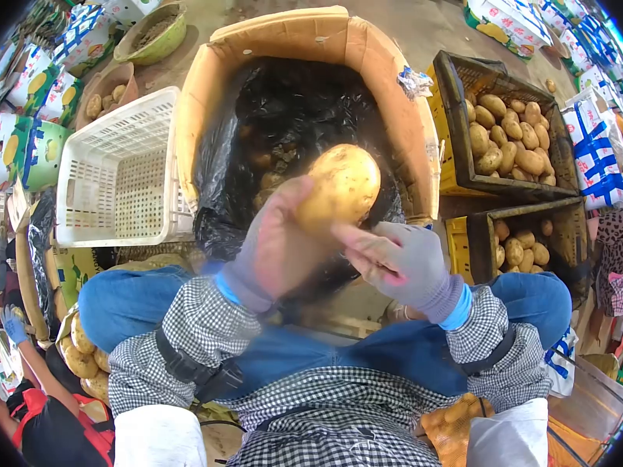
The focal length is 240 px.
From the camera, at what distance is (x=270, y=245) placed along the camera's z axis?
21.5 centimetres

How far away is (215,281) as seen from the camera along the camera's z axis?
0.22 metres

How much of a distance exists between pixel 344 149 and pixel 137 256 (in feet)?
2.79

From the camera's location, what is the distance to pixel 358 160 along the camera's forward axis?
226mm

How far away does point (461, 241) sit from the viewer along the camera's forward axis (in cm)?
60.9

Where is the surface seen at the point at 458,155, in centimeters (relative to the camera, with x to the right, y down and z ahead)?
(37.8, -20.0, 50.6)

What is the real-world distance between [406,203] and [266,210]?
28.9cm

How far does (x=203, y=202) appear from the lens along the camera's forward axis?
0.33 m

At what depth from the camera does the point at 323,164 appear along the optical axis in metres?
0.23

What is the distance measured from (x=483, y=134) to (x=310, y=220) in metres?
0.63

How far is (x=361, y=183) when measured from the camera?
0.23 metres

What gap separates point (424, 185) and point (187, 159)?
1.256ft

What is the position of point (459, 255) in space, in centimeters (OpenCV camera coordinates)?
(44.7, 6.8, 62.6)

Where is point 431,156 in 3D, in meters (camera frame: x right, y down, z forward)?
(0.181, -0.117, 0.317)

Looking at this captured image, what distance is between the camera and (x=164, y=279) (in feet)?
0.98

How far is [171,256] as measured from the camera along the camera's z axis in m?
0.65
